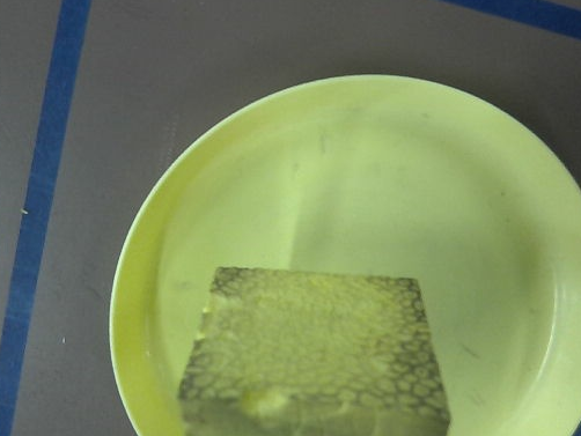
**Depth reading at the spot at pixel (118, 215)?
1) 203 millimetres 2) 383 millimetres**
1

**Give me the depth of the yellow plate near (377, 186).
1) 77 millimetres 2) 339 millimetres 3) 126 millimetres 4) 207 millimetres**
4

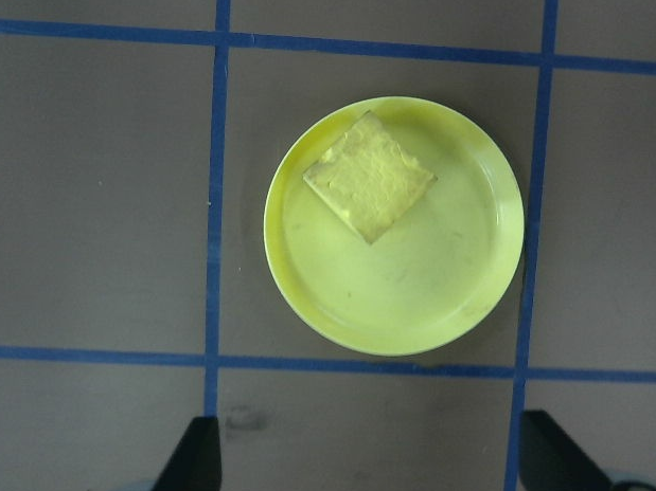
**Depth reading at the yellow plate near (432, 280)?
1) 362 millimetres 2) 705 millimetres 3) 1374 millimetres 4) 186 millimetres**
1

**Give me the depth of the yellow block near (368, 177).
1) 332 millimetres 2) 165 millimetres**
1

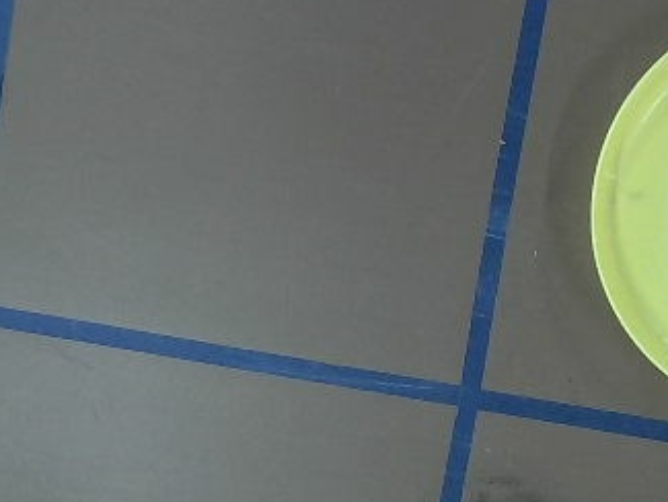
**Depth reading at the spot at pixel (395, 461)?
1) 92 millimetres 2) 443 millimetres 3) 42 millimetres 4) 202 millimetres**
2

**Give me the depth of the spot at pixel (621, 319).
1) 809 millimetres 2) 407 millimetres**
2

